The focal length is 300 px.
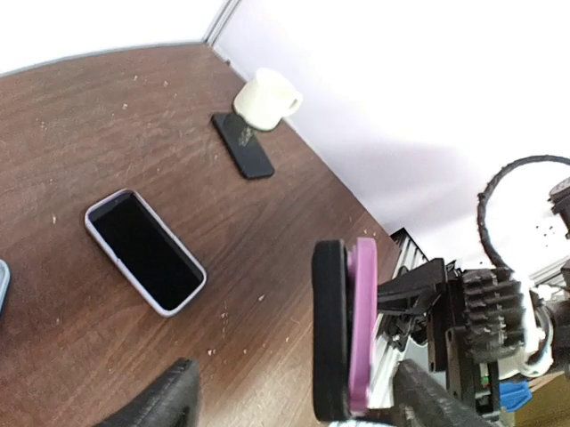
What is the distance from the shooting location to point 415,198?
0.657m

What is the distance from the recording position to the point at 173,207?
1.212ft

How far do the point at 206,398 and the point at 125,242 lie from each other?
190 millimetres

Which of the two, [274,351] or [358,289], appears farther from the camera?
[274,351]

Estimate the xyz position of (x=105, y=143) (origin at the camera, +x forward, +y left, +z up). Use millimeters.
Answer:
(347, 257, 108)

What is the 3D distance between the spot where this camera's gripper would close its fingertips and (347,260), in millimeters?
50

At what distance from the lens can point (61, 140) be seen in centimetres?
30.5

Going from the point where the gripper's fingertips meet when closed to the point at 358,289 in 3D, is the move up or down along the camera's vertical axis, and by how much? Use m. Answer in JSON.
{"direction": "up", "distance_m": 0.028}

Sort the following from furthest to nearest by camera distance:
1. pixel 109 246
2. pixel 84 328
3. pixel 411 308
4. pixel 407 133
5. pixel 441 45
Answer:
pixel 407 133
pixel 441 45
pixel 109 246
pixel 84 328
pixel 411 308

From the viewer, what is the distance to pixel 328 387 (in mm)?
95

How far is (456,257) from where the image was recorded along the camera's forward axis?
673 millimetres

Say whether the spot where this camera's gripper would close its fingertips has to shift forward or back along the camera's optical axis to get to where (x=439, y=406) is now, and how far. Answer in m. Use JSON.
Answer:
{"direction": "back", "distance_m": 0.033}

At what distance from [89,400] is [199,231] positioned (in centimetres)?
24.3

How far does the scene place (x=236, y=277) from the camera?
374 mm

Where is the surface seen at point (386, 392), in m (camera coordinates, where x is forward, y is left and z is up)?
(0.411, -0.149, -0.272)

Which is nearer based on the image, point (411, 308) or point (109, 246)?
point (411, 308)

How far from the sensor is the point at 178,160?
412 mm

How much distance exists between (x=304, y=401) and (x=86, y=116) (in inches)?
19.28

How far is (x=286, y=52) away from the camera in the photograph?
0.634 m

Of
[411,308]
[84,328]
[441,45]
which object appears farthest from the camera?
[441,45]

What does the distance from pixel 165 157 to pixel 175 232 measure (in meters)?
0.123

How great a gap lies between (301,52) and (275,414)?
695 millimetres

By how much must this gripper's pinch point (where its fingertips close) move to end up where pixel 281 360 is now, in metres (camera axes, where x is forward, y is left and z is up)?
(0.255, 0.015, -0.120)

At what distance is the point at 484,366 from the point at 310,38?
679 millimetres

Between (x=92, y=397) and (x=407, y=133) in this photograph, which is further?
(x=407, y=133)

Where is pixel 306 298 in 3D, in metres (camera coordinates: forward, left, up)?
(0.426, -0.020, -0.110)

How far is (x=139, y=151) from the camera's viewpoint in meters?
0.377
